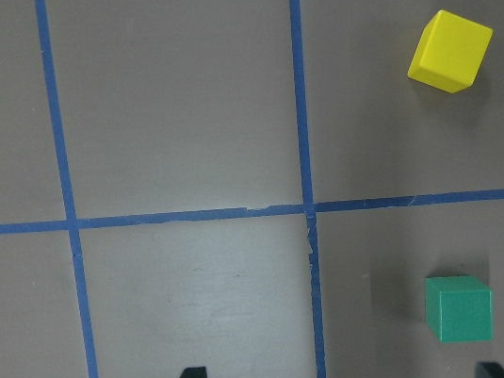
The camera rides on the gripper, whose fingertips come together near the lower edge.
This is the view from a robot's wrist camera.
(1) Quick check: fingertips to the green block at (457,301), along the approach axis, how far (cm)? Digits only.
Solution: 23.5
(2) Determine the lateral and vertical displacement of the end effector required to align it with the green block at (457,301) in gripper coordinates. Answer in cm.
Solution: right 12.5; down 4.5
